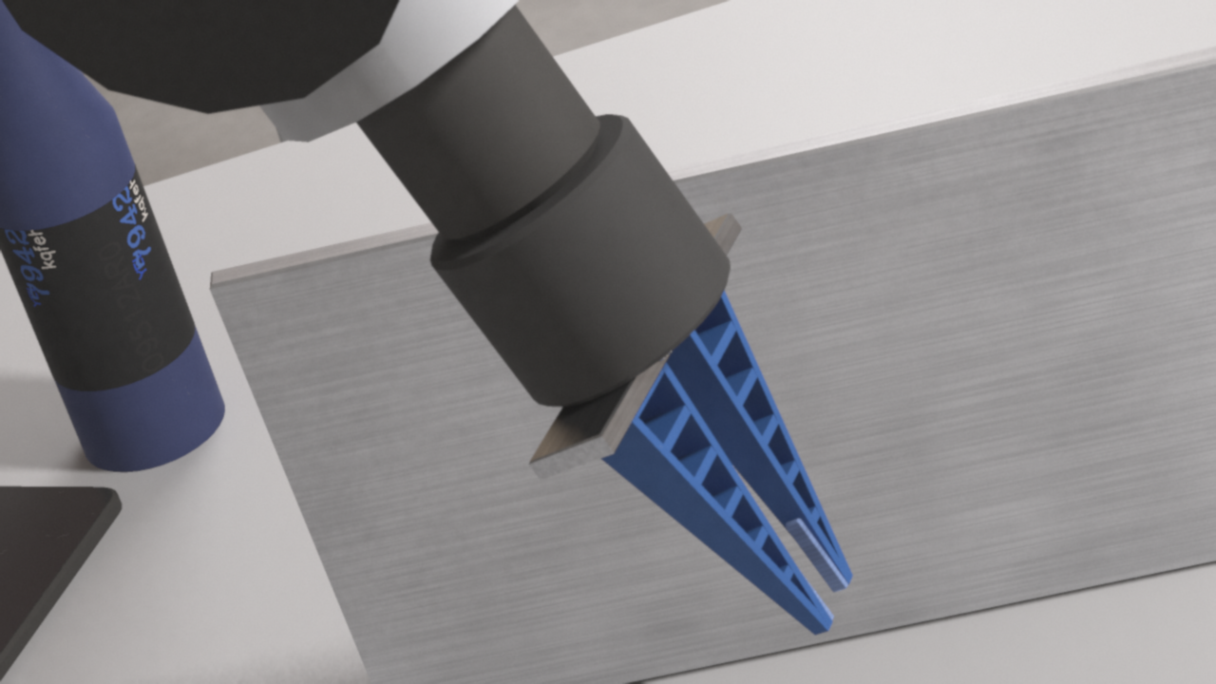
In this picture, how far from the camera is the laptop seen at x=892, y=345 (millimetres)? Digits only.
830
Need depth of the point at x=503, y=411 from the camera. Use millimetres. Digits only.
837
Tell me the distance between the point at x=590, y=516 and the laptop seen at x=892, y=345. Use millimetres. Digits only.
112
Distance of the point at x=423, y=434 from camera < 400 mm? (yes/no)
No
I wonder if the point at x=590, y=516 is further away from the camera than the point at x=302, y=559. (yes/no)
No
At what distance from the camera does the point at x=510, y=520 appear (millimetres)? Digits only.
865
